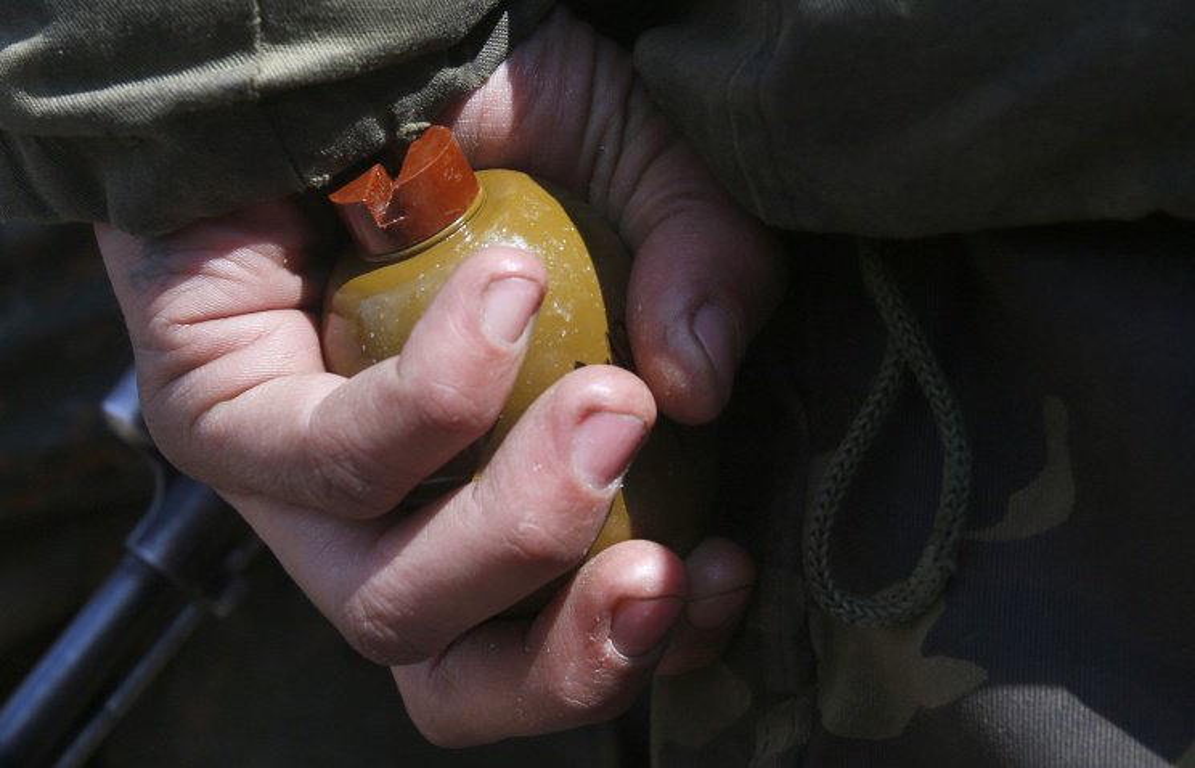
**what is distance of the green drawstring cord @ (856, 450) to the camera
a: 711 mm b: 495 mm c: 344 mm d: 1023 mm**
c

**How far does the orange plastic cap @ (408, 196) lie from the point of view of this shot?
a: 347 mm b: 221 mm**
a

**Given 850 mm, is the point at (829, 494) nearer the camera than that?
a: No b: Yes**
b

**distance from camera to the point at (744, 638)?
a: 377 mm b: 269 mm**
a

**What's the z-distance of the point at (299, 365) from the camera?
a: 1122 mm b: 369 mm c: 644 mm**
b

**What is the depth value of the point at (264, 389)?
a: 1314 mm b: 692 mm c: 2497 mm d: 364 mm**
d

